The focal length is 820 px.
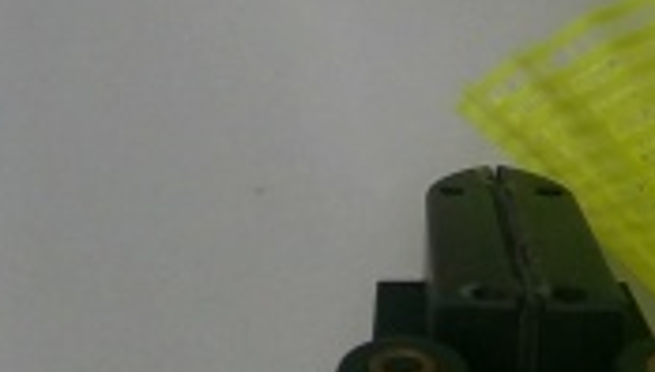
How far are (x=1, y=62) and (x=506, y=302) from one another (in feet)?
0.382

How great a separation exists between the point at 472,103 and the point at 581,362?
0.065 m

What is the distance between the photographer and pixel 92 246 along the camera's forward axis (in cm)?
14.2

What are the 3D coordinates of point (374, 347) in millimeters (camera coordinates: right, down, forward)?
(4, 14, 71)

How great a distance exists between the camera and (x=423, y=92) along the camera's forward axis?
138 millimetres

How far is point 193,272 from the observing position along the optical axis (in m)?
0.137

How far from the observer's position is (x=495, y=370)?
7.4cm

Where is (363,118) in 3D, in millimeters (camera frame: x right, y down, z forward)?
(6, -11, 139)

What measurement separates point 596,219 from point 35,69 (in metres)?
0.104

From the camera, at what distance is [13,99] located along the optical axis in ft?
0.501

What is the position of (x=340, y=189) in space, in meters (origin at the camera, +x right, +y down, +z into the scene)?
(0.003, 0.001, 0.136)

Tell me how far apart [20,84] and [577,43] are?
98 mm

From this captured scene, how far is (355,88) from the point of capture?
0.141m

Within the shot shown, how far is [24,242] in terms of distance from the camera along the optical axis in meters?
0.144

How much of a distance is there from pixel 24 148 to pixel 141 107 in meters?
0.022

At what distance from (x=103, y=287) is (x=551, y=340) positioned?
0.286 ft

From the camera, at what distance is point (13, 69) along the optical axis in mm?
155

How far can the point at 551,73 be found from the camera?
0.117 metres
